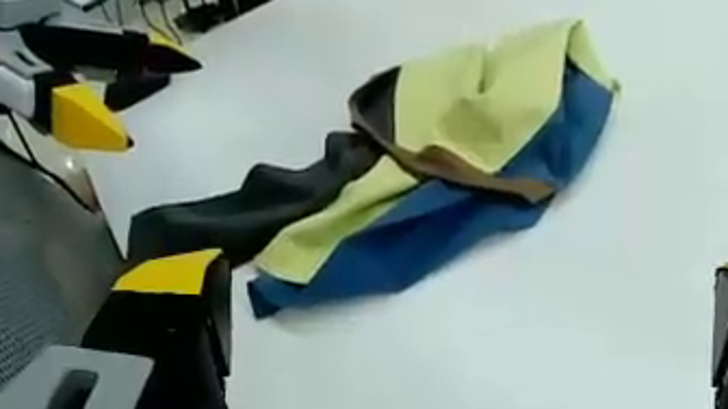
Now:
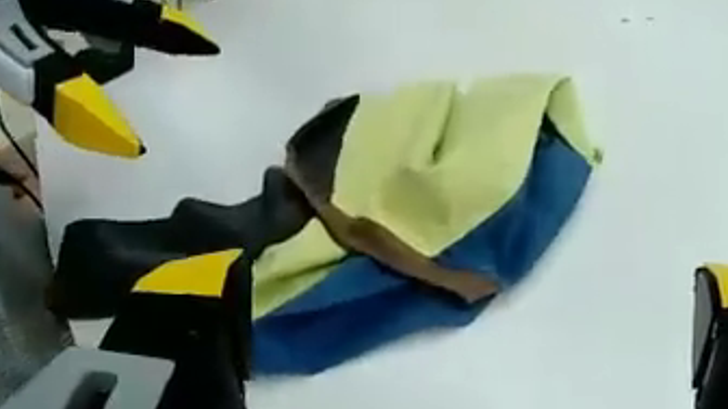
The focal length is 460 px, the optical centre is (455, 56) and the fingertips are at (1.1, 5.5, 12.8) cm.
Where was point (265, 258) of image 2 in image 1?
[344, 194]
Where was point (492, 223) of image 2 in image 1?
[540, 138]
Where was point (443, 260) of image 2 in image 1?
[502, 174]
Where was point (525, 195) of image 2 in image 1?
[562, 115]
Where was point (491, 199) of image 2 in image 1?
[535, 117]
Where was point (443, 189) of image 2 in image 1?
[493, 113]
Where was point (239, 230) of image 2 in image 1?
[307, 187]
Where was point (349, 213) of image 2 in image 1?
[413, 148]
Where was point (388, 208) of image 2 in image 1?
[450, 135]
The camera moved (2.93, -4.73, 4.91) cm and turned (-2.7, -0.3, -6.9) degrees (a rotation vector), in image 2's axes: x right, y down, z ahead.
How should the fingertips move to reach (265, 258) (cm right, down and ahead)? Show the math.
Match in image 1: (344, 194)
Lens distortion: too large to triangulate
Depth by eye ≈ 21.3 cm
Right of the camera ≈ -10.1 cm
Down from the camera ≈ 10.8 cm
From the fingertips = (right, down, depth) - fingertips = (-10.1, 10.8, 21.3) - (1.1, 5.5, 12.8) = (-11.2, 5.3, 8.5) cm
Between the fingers? no
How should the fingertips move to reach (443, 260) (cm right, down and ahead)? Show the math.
Match in image 1: (502, 174)
Lens distortion: too large to triangulate
Depth by eye ≈ 23.1 cm
Right of the camera ≈ -0.7 cm
Down from the camera ≈ 11.1 cm
From the fingertips = (right, down, depth) - fingertips = (-0.7, 11.1, 23.1) - (1.1, 5.5, 12.8) = (-1.8, 5.6, 10.3) cm
Between the fingers? no
